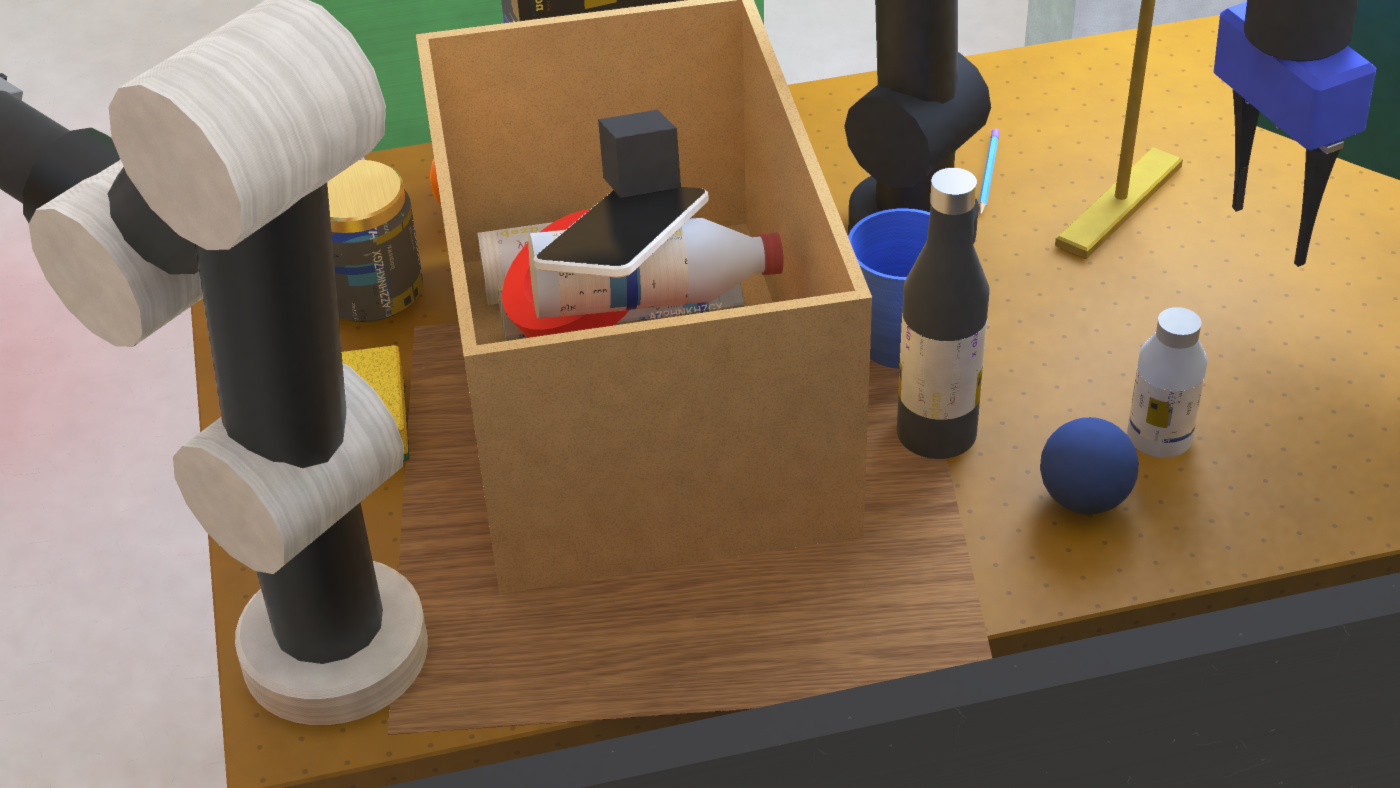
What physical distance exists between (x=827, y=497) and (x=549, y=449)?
8.10 inches

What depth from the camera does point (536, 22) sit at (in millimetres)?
1504

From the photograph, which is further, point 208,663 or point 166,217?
point 208,663

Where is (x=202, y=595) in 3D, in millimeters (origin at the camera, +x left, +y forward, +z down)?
(584, 2311, 236)

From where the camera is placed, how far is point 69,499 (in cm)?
243.6

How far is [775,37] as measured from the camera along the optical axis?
3.166 meters

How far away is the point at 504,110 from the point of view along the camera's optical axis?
60.89 inches

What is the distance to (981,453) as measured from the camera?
57.36 inches

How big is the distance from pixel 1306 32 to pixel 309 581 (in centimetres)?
72.4

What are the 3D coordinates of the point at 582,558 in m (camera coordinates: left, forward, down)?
(0.081, 1.360, 0.114)

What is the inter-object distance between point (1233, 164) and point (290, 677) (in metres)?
0.933

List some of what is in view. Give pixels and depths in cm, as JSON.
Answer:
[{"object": "phone", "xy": [620, 233], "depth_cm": 136.4}, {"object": "ball", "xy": [1089, 465], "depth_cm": 136.2}]

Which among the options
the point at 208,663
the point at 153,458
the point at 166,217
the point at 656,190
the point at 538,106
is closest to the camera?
the point at 166,217

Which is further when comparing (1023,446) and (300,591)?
(1023,446)

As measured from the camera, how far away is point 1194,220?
1656mm

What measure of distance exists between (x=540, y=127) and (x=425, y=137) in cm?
142.7

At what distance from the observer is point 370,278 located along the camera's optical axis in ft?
5.102

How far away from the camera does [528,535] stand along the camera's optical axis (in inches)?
52.55
